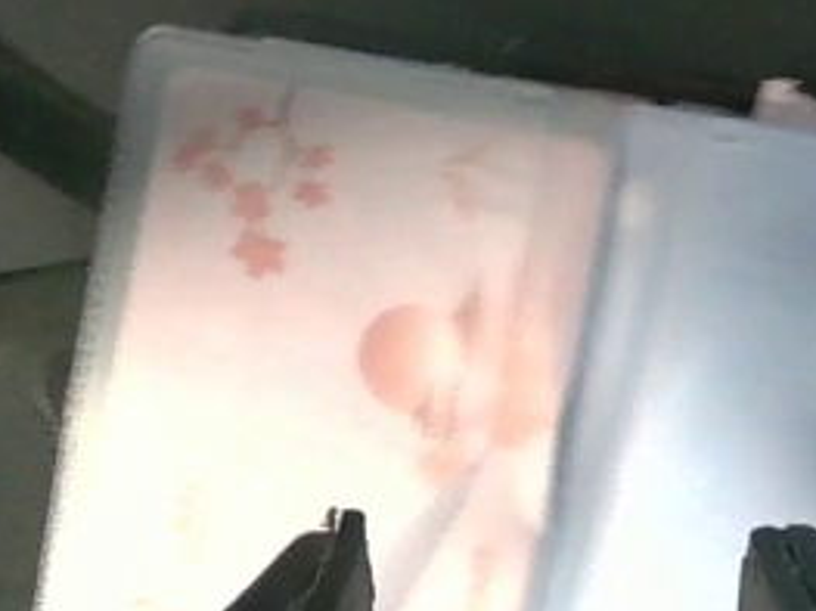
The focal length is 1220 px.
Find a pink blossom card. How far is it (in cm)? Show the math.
Pixel: (342, 268)
Edge pixels: (73, 394), (546, 481)
Apparent size = √((546 - 73)² + (481 - 394)²) = 481 px
True size ≈ 6.1 cm
Distance = focal length × true size / apparent size = 1220 × 6.1 / 481 = 15.5 cm
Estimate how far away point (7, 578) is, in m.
0.21
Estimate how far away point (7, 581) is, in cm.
21.1
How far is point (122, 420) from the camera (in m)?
0.15
